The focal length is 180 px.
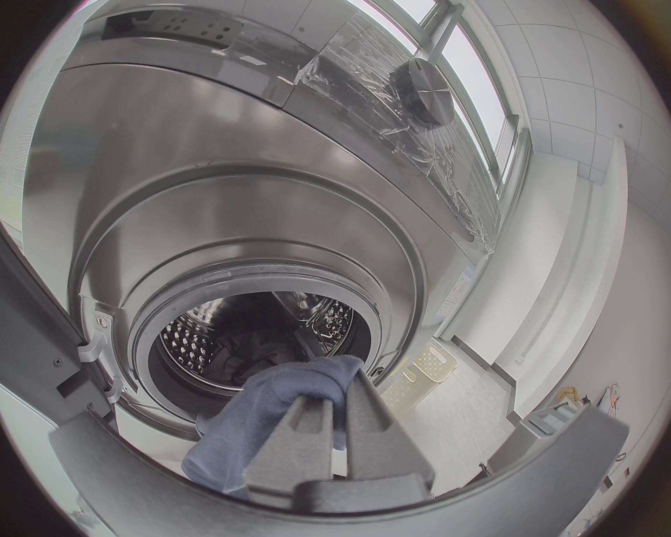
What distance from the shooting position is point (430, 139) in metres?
0.123

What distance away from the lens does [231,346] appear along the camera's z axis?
37.7 centimetres

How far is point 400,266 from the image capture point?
7.70 inches

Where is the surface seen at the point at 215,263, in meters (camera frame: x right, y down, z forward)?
(-0.086, -0.003, 0.116)

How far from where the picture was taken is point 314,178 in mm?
115

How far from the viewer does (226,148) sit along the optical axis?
3.27 inches

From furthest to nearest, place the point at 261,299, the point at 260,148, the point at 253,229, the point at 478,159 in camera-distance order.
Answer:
the point at 261,299 → the point at 478,159 → the point at 253,229 → the point at 260,148

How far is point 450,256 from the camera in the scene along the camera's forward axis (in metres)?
0.225

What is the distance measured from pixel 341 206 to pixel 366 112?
69mm

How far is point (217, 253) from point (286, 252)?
0.167ft

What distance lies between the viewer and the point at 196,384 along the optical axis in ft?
0.729

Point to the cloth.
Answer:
(273,413)

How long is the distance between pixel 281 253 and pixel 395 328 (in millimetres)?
210

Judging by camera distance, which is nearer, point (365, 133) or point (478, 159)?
point (365, 133)

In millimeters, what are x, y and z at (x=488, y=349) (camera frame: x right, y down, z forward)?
(1757, 938, 1582)

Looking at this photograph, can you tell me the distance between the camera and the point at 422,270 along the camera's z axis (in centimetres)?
21.2

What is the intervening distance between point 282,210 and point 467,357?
2528 mm

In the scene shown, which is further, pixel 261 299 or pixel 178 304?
pixel 261 299
